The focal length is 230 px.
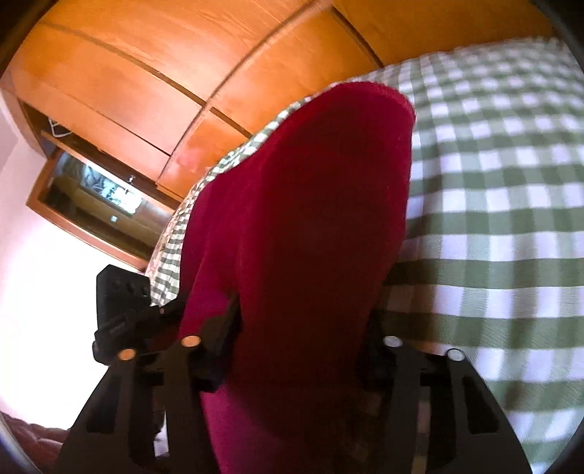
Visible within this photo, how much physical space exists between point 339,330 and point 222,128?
0.607 m

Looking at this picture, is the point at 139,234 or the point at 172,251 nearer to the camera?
the point at 172,251

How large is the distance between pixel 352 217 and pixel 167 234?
773 mm

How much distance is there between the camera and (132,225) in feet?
9.952

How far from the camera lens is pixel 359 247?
0.092 m

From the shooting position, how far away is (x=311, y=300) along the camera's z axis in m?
0.090

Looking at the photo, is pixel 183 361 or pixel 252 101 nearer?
pixel 183 361

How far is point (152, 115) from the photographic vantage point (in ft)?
1.713

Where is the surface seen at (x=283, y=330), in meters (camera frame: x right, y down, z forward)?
(-0.003, 0.036, 0.089)

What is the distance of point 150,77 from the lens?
37.0 centimetres

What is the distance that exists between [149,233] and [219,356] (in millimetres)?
3923

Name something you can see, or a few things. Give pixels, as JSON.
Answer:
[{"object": "checked cloth", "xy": [492, 218]}]

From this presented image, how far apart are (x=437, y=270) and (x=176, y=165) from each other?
0.944 meters

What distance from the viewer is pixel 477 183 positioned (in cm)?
9.5

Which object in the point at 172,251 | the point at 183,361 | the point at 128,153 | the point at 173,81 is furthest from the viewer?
the point at 128,153

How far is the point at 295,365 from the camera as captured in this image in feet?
0.285

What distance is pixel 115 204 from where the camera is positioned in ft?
8.862

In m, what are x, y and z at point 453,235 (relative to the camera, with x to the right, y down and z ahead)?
(0.090, -0.005, 0.102)
